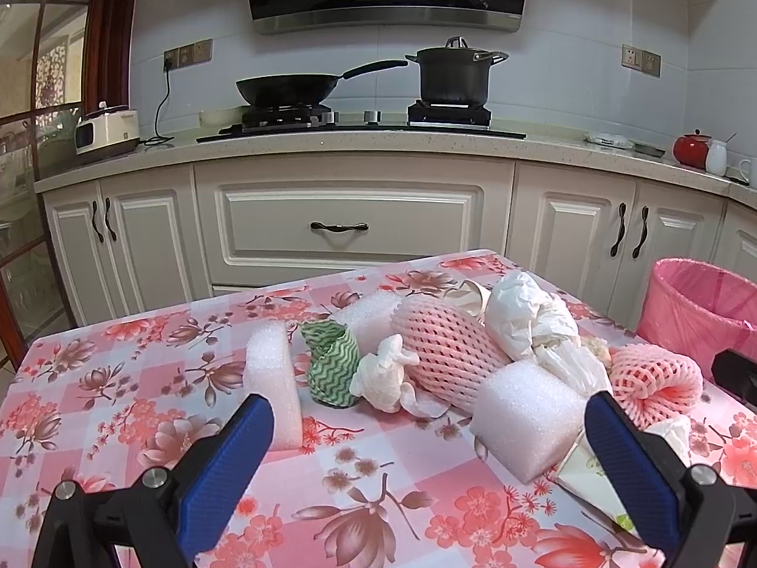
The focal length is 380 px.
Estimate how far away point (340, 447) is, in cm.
27.1
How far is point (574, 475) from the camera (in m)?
0.237
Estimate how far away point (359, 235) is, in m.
0.813
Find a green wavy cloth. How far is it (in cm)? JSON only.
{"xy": [334, 354], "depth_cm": 29.0}
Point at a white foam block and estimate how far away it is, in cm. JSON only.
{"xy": [528, 418], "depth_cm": 23.2}
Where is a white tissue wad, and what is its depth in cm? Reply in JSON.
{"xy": [524, 316], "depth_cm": 28.6}
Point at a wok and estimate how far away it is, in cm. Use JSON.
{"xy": [277, 90], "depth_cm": 84.1}
